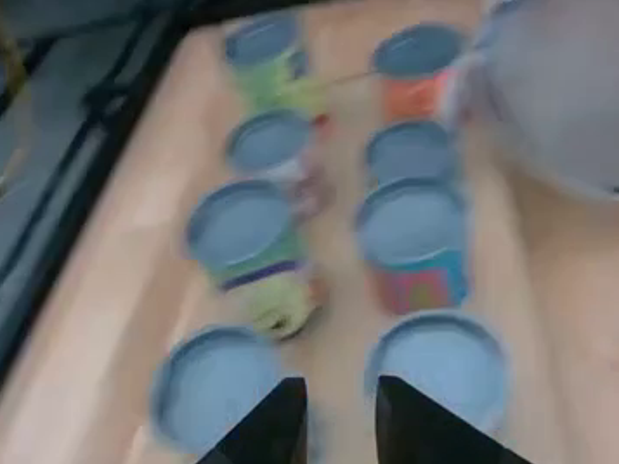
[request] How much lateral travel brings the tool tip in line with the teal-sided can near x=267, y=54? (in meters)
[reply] left: 0.025
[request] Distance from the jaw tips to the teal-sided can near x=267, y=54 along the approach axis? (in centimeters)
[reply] 34.4
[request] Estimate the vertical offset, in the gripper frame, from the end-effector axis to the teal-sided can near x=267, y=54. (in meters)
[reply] up: 0.085
